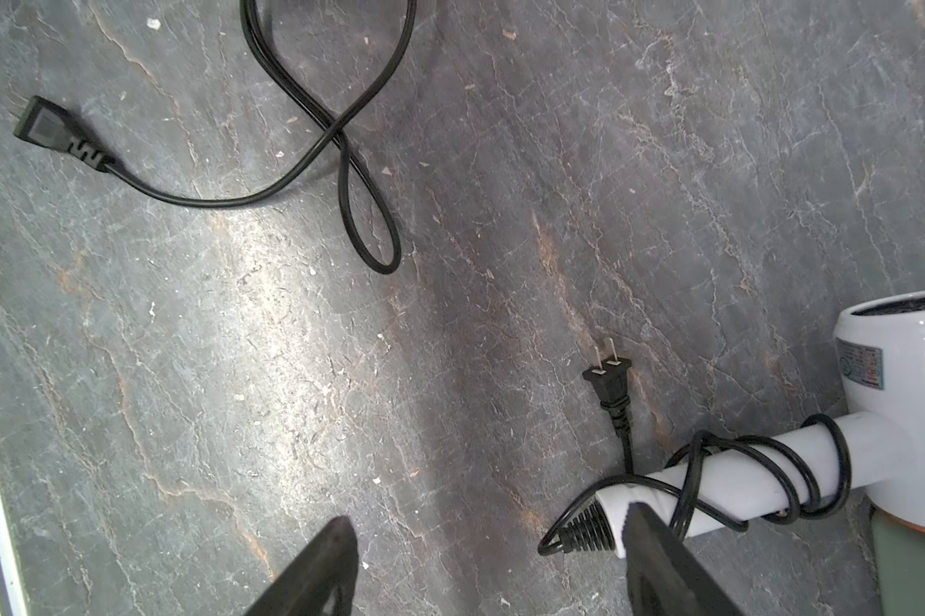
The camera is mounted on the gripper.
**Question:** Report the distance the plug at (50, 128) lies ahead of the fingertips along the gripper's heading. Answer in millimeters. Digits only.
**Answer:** 184

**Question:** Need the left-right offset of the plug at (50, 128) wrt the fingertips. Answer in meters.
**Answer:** left: 0.256

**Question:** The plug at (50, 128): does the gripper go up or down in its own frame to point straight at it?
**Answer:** up

